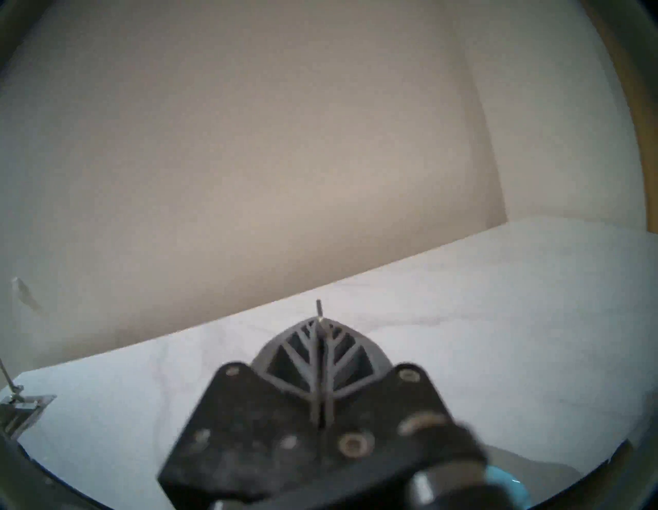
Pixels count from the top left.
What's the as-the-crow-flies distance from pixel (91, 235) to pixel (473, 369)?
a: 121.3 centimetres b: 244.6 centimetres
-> a
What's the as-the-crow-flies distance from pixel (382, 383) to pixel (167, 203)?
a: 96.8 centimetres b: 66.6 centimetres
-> a
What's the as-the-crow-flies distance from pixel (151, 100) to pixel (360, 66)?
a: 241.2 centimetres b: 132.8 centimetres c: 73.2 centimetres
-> c
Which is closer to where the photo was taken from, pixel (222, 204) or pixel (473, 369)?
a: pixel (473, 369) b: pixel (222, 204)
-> a
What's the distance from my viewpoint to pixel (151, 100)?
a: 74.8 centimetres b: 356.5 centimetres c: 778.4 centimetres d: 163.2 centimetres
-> a
